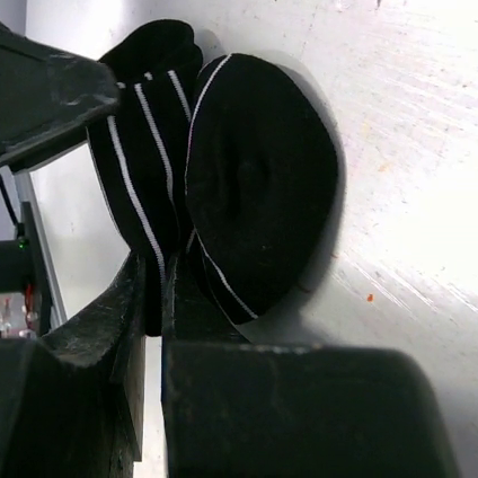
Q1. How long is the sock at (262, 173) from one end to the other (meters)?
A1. 0.064 m

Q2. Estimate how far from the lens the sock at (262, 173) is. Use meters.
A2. 0.107 m

